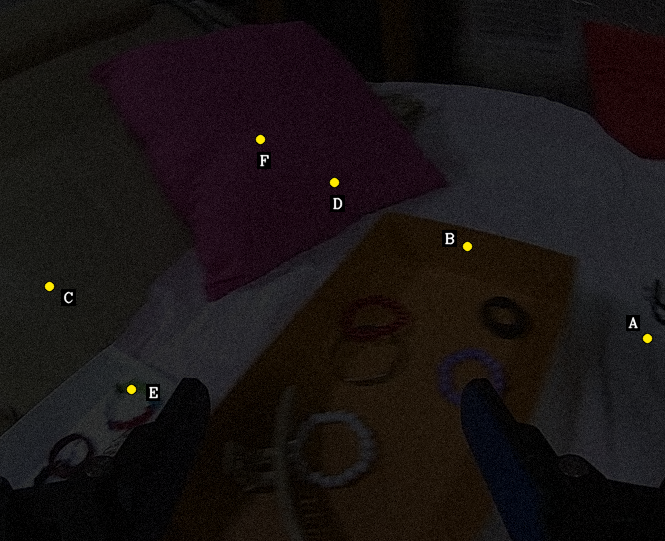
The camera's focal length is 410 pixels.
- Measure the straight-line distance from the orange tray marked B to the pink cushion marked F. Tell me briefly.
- roughly 24.9 cm
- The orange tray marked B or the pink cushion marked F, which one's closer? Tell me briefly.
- The orange tray, I think.
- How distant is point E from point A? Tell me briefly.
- It comes to 49.9 cm.
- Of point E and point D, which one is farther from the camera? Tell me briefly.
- I think point D.
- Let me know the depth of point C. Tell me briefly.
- I'd say 37.2 cm.
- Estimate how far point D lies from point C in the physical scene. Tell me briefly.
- Just about 35.2 cm.
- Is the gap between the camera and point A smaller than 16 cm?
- nope
